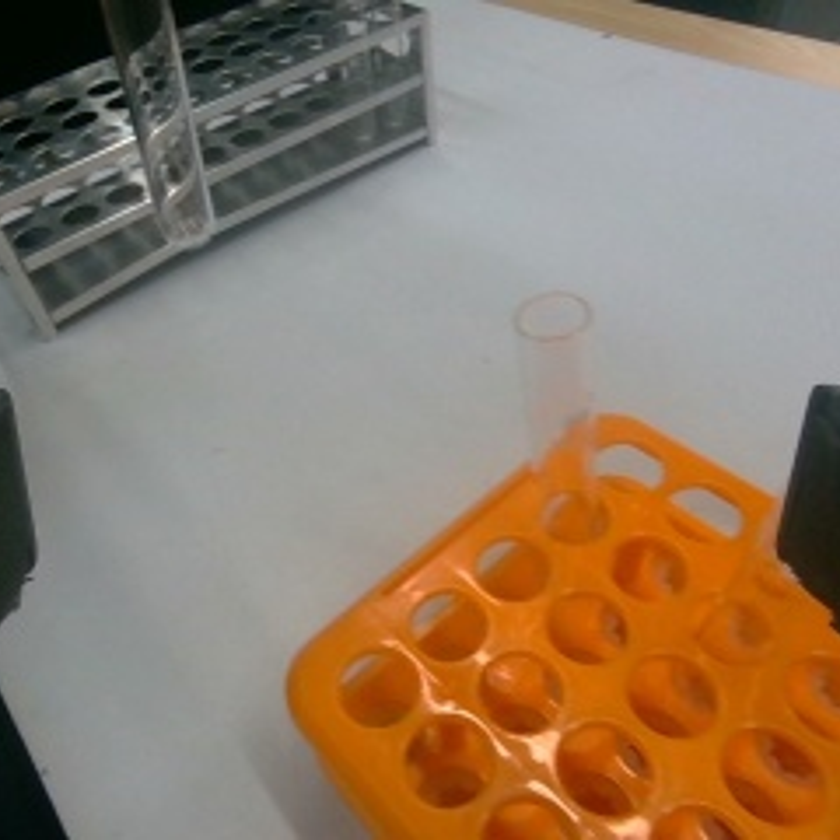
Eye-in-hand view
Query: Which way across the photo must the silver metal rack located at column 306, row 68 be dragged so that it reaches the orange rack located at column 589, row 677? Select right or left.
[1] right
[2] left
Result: 1
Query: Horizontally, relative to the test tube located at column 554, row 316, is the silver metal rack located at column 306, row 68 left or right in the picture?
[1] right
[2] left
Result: 2
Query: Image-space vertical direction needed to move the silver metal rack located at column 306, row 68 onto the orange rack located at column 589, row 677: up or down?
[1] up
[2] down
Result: 2
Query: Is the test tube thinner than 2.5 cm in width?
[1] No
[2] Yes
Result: 2
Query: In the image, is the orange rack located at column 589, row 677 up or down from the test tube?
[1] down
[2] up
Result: 1
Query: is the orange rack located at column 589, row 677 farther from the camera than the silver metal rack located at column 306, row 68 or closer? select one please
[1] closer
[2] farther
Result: 1
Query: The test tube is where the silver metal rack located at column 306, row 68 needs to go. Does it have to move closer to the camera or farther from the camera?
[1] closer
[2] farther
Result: 1
